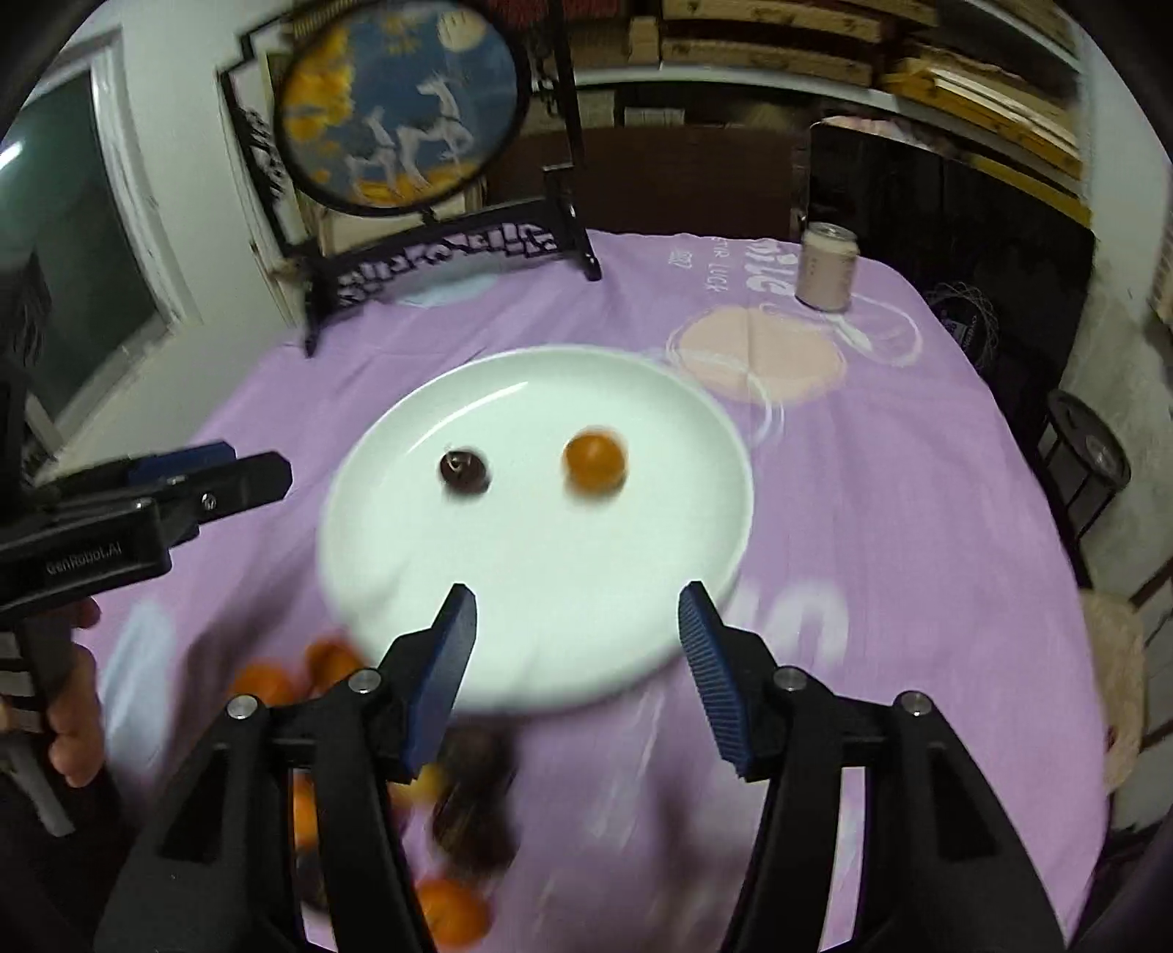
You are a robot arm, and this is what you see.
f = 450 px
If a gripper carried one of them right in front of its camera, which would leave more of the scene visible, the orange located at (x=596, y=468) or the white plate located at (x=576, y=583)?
the orange
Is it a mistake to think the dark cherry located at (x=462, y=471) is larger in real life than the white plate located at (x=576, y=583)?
yes
